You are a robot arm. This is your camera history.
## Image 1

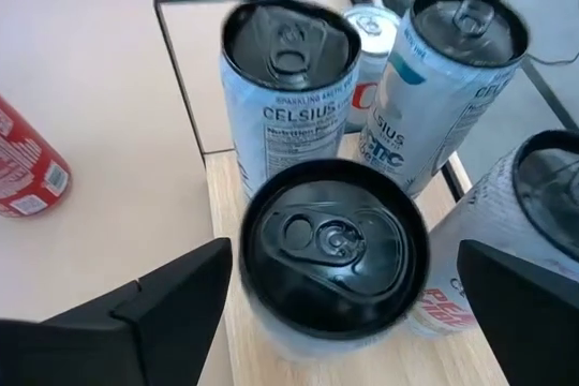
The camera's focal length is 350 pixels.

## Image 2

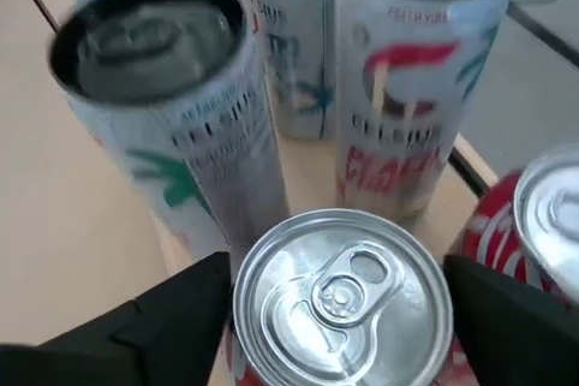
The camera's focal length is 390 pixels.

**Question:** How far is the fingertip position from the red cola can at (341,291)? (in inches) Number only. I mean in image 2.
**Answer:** 0.6

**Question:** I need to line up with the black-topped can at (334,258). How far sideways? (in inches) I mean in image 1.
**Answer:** 0.2 left

